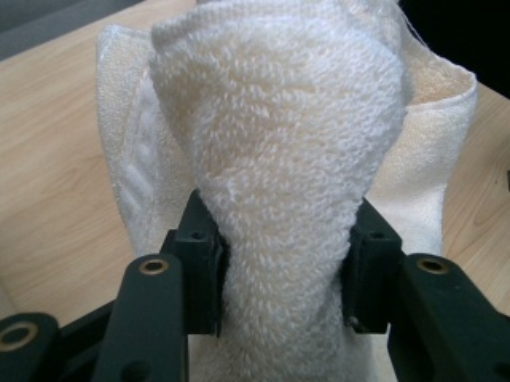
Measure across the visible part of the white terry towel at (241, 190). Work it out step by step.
True size: about 15.4 cm
Endpoints: (115, 190), (442, 190)
Apparent size = 442 - 115 = 327 px
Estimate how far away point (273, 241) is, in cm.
7.6
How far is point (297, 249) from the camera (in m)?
0.075
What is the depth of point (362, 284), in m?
0.077
